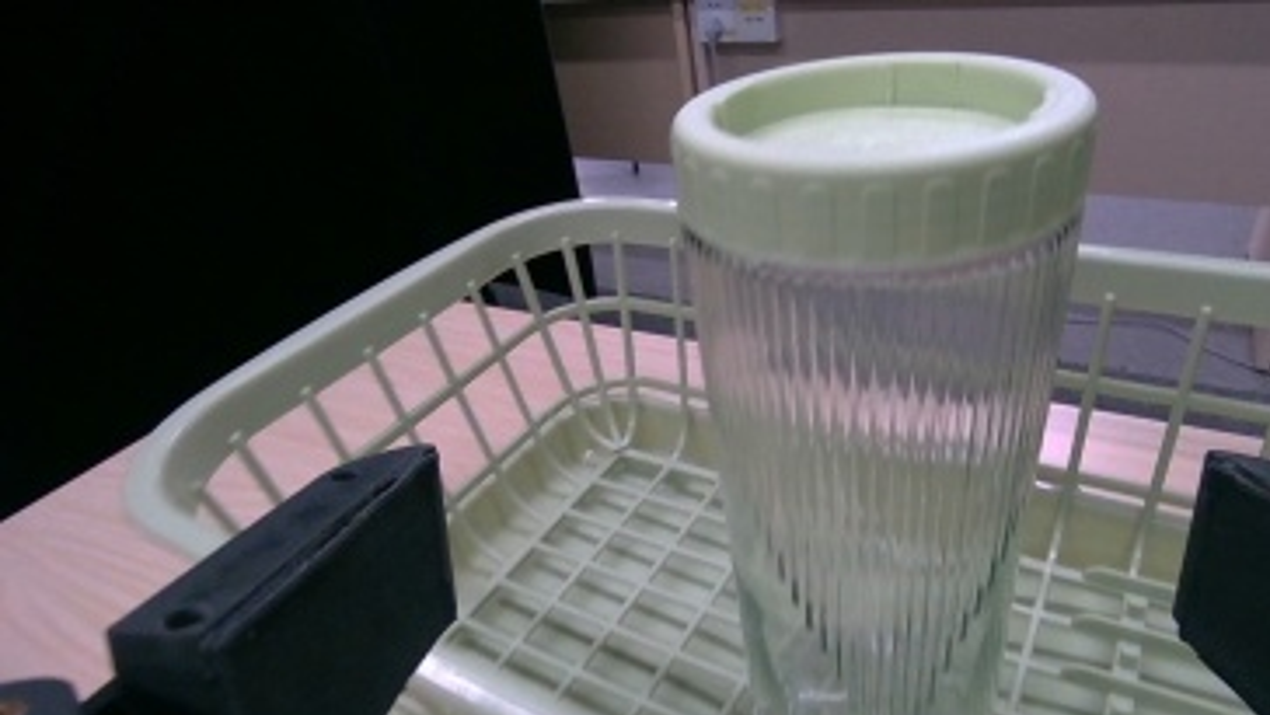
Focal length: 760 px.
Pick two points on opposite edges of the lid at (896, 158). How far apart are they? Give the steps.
Physical size ≈ 7.2 cm
Opposite edges: (675, 158), (1090, 158)
Size in pixels = 1090 − 675 = 415 px
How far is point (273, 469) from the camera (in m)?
0.472
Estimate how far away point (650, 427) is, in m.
0.392
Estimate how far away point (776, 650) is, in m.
0.195
